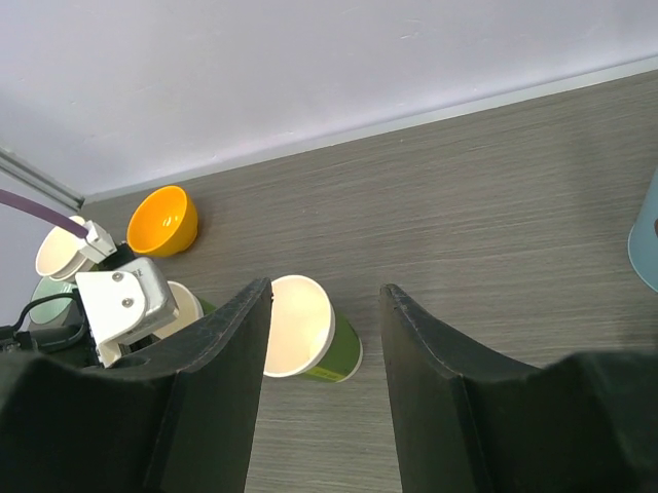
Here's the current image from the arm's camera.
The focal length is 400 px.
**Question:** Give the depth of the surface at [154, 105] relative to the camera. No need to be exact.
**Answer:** 24 inches

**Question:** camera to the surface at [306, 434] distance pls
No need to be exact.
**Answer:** 16 inches

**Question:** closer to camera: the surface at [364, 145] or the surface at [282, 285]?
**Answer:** The surface at [282, 285]

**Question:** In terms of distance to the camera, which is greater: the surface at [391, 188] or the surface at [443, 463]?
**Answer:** The surface at [391, 188]

